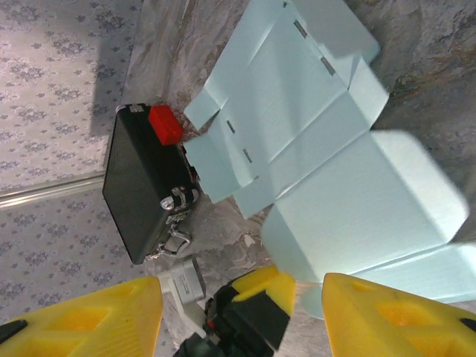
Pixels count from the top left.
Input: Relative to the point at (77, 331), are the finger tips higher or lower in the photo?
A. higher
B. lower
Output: A.
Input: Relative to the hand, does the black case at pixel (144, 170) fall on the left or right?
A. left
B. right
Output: A.
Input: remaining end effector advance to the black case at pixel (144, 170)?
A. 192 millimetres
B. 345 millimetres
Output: B.
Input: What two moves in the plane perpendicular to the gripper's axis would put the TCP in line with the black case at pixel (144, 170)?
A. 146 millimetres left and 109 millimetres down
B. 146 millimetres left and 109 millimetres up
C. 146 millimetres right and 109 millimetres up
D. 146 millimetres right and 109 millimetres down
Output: A.
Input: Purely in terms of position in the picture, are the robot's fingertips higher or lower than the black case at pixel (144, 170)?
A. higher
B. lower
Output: B.
